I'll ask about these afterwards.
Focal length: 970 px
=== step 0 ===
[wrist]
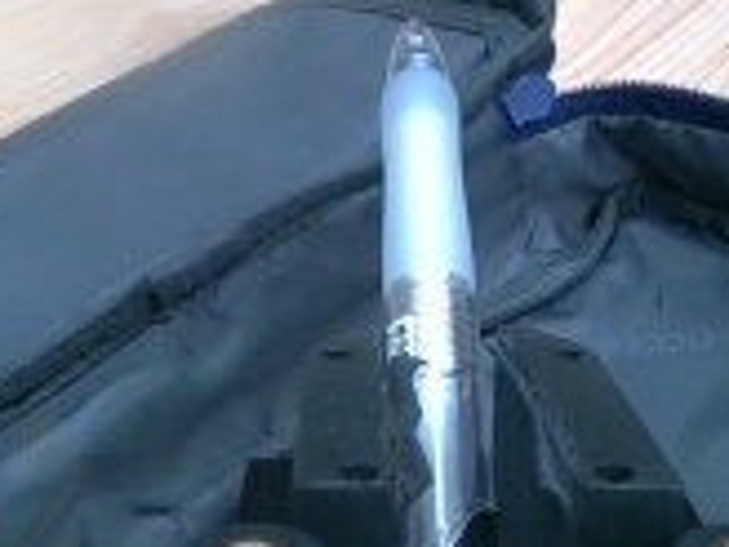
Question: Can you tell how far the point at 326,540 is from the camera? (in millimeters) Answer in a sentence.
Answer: The z-distance from the camera to the point at 326,540 is 77 millimetres.

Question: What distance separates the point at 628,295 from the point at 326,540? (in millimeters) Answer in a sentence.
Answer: The segment joining the point at 628,295 and the point at 326,540 has a length of 156 millimetres.

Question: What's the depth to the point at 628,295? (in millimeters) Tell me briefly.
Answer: The point at 628,295 sits 219 millimetres from the camera.

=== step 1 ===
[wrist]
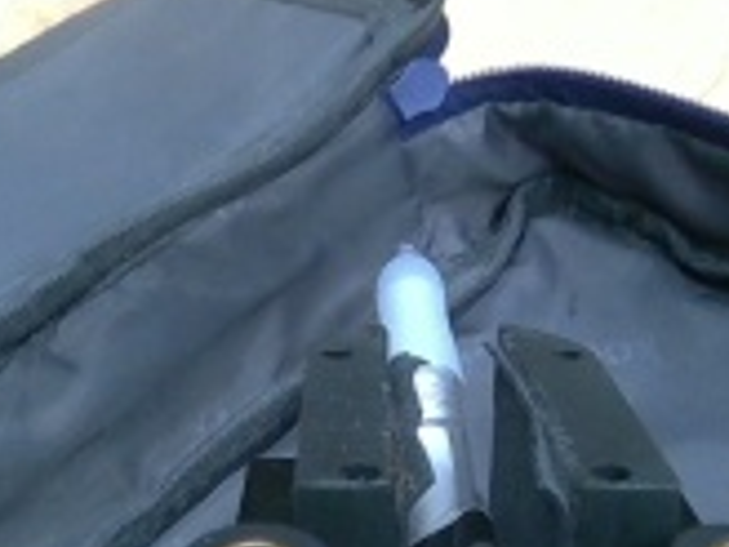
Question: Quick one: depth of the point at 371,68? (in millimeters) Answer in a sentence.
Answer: The point at 371,68 lies at roughly 185 millimetres from the camera.

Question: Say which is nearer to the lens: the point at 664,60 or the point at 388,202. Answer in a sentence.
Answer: Of the point at 664,60 and the point at 388,202, nearest the camera position is the point at 388,202.

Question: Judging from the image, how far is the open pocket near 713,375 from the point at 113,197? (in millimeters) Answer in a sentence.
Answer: The segment joining the open pocket near 713,375 and the point at 113,197 has a length of 113 millimetres.

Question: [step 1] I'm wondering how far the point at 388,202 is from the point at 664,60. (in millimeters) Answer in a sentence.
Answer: The vector from the point at 664,60 to the point at 388,202 has a length of 110 millimetres.

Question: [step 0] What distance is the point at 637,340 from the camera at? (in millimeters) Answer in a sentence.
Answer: The camera is separated from the point at 637,340 by 210 millimetres.

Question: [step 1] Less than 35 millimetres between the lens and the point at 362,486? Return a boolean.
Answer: false

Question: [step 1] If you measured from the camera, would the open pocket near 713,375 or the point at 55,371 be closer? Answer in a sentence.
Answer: The nearer to the camera, of the open pocket near 713,375 and the point at 55,371, is the point at 55,371.

